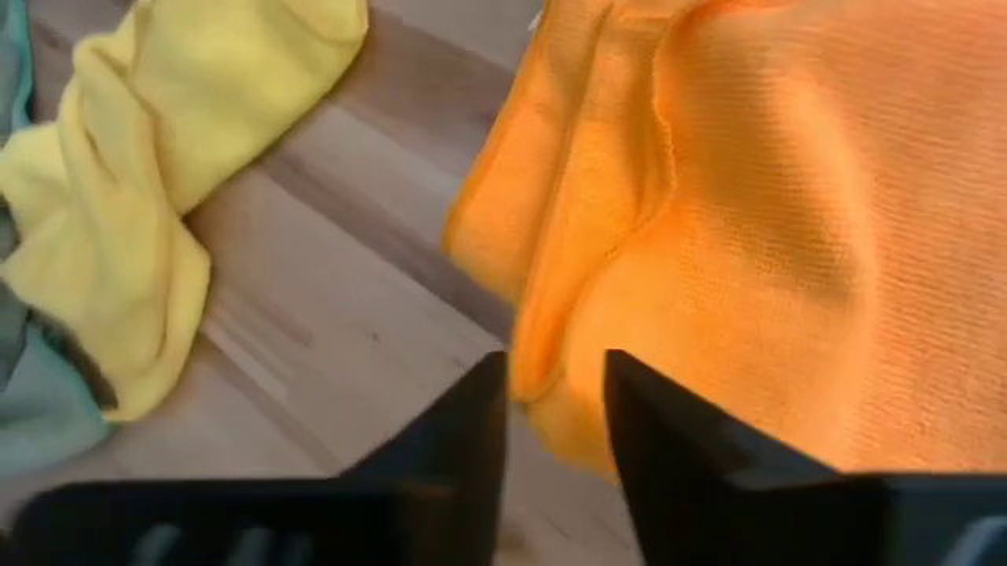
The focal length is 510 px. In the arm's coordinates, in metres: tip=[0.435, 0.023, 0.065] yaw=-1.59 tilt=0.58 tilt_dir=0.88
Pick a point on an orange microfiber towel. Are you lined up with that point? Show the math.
Orange microfiber towel: pixel (729, 217)
Going straight down, the gripper lands at: (623, 343)
Error right in the image: about 0.028 m
Error up in the image: about 0.039 m
Image right, in the arm's axes = (cos(yaw), sin(yaw)) = (cos(-1.59), sin(-1.59)) = (-0.019, -1.000)
Image up, in the arm's axes = (-sin(yaw), cos(yaw)) = (1.000, -0.019)
Move = error right * image right + error up * image up = 0.028 * (-0.019, -1.000) + 0.039 * (1.000, -0.019) = (0.038, -0.029) m
Goal = tip + move = (0.435, 0.023) + (0.038, -0.029) = (0.473, -0.006) m
Distance to move = sqrt(0.038^2 + (-0.029)^2) = 0.048 m
Lined up (within 0.02 m)? 0.048 >= 0.02, so no
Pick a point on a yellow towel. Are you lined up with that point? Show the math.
Yellow towel: pixel (194, 85)
Going straight down, the gripper lands at: (623, 343)
Error right in the image: about -0.181 m
Error up in the image: about 0.103 m
Image right, in the arm's axes = (cos(yaw), sin(yaw)) = (cos(-1.59), sin(-1.59)) = (-0.019, -1.000)
Image up, in the arm's axes = (-sin(yaw), cos(yaw)) = (1.000, -0.019)
Move = error right * image right + error up * image up = -0.181 * (-0.019, -1.000) + 0.103 * (1.000, -0.019) = (0.106, 0.179) m
Goal = tip + move = (0.435, 0.023) + (0.106, 0.179) = (0.541, 0.202) m
Distance to move = sqrt(0.106^2 + 0.179^2) = 0.208 m
Lined up (within 0.02 m)? 0.208 >= 0.02, so no
